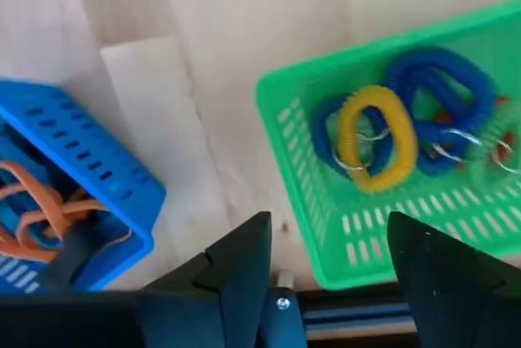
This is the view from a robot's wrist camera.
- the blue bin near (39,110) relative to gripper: left by 145 millimetres, then up by 30 millimetres, then forward by 63 millimetres
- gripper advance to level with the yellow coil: 66 millimetres
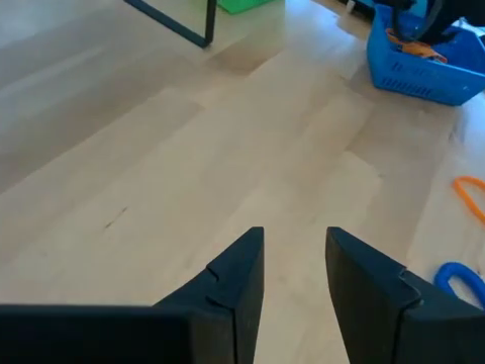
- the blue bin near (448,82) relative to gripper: right by 215 millimetres, then up by 38 millimetres, then forward by 323 millimetres
